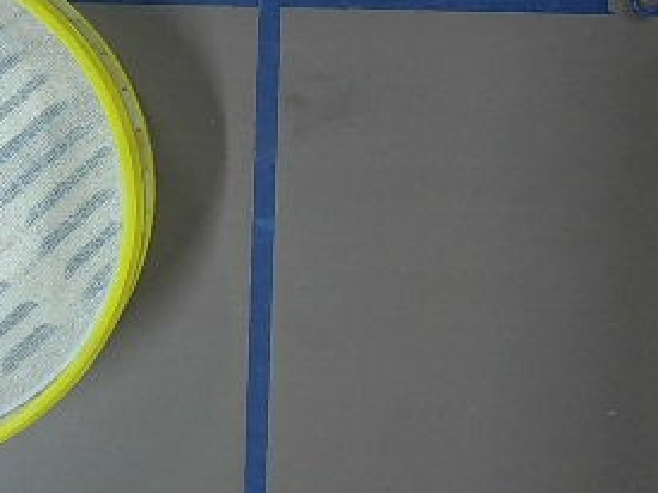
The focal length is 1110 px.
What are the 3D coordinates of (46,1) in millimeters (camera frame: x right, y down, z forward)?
(-113, -97, 432)

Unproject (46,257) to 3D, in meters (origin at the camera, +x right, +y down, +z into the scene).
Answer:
(-0.122, 0.005, 0.480)

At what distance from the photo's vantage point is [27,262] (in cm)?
48.0

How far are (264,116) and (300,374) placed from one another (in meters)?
0.121

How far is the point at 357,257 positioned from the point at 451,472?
4.40 inches

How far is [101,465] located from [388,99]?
0.708ft

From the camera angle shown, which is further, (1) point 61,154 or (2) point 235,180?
(2) point 235,180

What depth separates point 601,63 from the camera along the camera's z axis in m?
0.502

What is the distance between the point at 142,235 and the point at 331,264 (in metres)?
0.095

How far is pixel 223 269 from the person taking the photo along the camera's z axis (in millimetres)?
512

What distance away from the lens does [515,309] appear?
52.2cm

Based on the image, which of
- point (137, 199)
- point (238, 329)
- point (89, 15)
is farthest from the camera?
point (238, 329)

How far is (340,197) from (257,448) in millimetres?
124

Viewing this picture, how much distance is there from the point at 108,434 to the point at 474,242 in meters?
0.191

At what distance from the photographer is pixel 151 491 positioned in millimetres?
530

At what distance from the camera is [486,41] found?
49.8 centimetres

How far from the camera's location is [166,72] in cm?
49.3

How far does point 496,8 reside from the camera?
495mm

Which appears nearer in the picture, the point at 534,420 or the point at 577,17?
the point at 577,17

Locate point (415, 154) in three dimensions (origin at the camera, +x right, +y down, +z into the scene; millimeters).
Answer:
(39, -42, 506)

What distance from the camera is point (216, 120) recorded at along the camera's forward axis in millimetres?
499

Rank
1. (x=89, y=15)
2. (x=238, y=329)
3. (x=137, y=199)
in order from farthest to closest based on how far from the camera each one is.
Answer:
(x=238, y=329)
(x=89, y=15)
(x=137, y=199)
